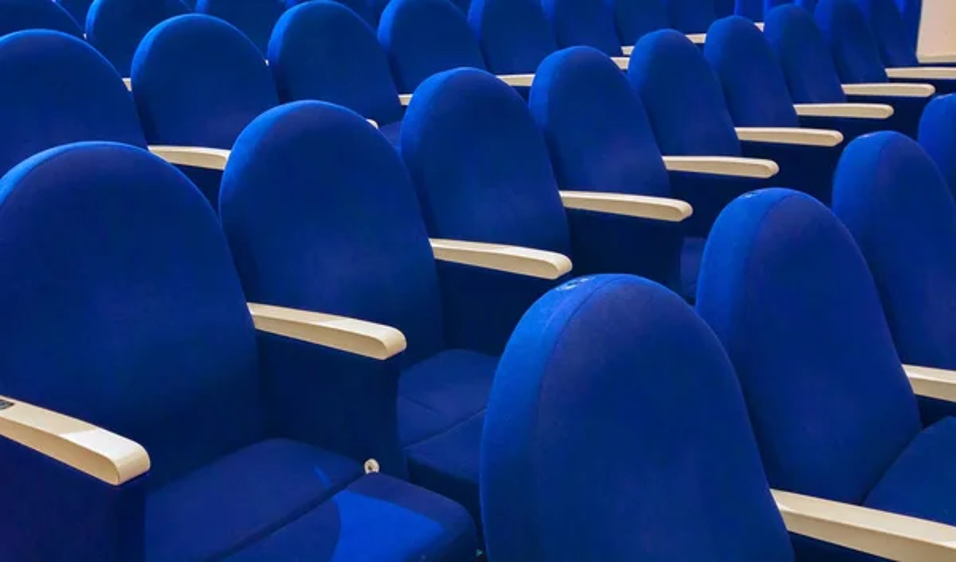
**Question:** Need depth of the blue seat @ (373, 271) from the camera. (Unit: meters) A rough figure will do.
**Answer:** Around 3.4m.

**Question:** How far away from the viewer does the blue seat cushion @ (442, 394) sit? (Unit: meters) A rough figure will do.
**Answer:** Around 3.3m.

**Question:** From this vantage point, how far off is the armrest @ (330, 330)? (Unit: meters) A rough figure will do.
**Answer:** Around 3.0m.

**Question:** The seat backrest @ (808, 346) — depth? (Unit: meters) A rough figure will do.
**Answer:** Around 2.7m.

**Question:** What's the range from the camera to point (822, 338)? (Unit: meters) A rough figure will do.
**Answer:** Around 2.8m.

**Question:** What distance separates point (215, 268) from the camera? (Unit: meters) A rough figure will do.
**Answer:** Around 3.1m.

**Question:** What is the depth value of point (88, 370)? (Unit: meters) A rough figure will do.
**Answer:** Around 2.8m.

